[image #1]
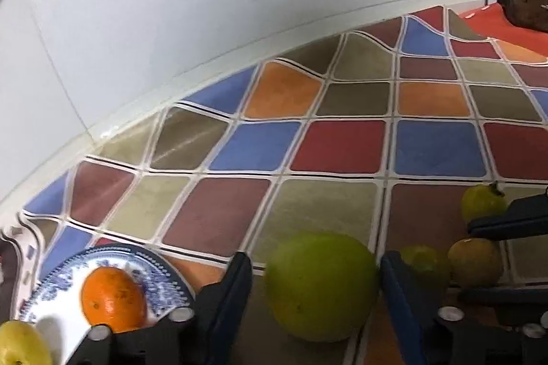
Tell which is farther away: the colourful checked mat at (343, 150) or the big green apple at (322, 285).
The colourful checked mat
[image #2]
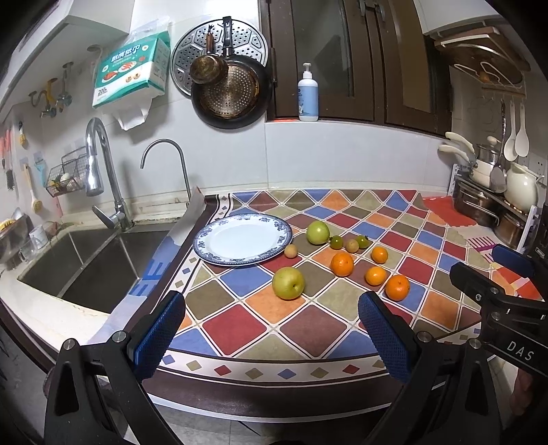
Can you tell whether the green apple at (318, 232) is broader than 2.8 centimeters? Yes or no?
Yes
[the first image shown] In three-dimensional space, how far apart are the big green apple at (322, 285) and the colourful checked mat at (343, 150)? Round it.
14 centimeters
